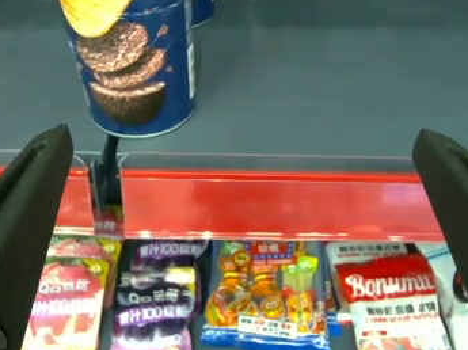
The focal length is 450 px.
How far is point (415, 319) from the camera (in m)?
0.589
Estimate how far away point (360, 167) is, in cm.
24.5
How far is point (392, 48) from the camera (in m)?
0.324
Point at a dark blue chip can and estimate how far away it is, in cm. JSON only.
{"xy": [124, 26], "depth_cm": 21.1}
